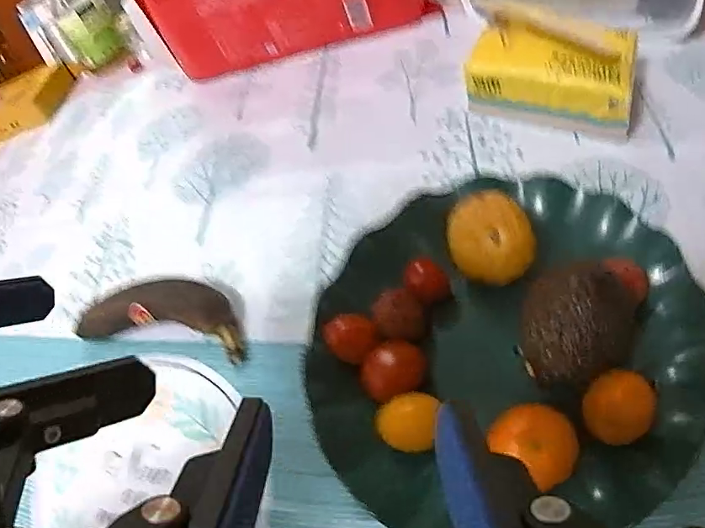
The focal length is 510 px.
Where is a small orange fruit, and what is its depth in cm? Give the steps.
Pixel: (488, 232)
Opposite edges: (478, 191), (502, 285)
Span in the image = √((502 − 478)² + (285 − 191)²) = 97 px
True span ≈ 5.6 cm
Distance from the camera = focal length × true span / span in the image = 510 × 5.6 / 97 = 29.4 cm
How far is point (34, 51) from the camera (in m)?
0.695
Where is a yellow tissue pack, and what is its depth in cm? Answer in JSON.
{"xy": [526, 72], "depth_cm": 34.7}
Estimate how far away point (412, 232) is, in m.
0.330
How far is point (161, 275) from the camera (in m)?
0.395
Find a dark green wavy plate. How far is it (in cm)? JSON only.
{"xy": [619, 486], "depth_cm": 21.7}
